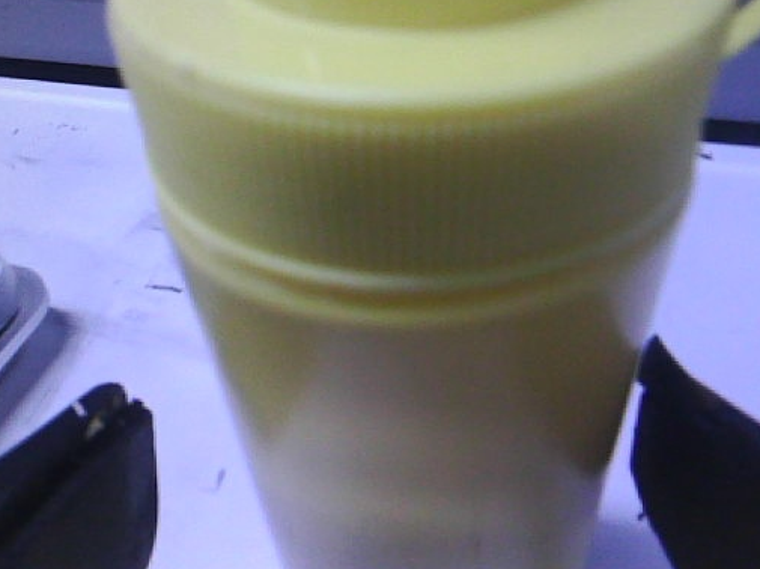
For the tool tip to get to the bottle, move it 0.2 cm right, 5.7 cm up and 2.4 cm back.
